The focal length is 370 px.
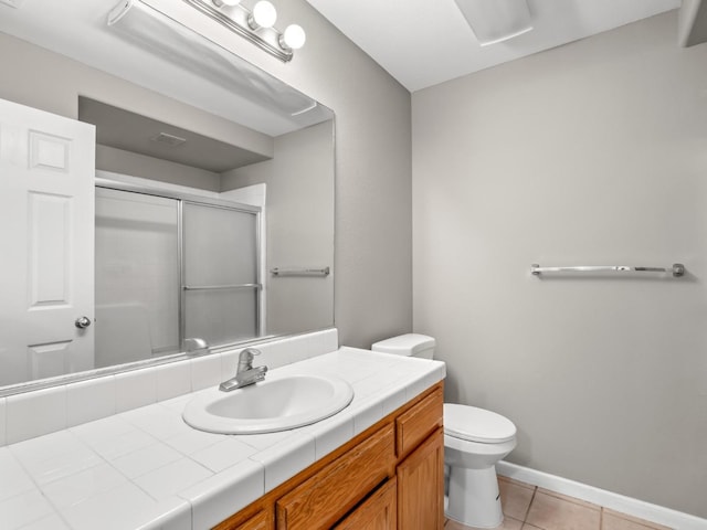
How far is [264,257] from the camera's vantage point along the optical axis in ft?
4.86

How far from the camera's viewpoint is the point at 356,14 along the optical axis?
176 centimetres

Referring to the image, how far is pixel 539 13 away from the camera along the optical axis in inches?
68.9

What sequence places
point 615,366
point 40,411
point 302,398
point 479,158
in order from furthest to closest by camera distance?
point 479,158, point 615,366, point 302,398, point 40,411

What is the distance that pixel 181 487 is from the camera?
65 centimetres

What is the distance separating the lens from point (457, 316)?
2.30 meters

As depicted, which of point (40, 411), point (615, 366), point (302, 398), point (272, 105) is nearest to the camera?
point (40, 411)

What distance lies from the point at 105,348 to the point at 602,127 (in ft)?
7.57

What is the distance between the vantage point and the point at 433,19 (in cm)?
179

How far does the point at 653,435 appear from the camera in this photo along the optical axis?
175 cm

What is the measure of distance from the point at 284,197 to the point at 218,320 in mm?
579

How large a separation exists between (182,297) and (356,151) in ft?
3.90

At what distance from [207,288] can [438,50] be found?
69.2 inches

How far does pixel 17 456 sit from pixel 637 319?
7.56ft

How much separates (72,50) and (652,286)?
237 cm

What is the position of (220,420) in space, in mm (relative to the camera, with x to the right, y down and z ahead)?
(-322, 375, 898)

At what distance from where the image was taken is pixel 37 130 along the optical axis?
89 centimetres

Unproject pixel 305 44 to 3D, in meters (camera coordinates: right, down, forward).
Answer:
(-0.22, -1.00, 1.68)

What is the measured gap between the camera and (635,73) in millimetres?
1801

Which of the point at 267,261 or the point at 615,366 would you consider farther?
the point at 615,366

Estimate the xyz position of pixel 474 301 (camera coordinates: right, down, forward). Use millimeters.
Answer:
(729, 223, 2240)

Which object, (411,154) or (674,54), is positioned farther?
(411,154)
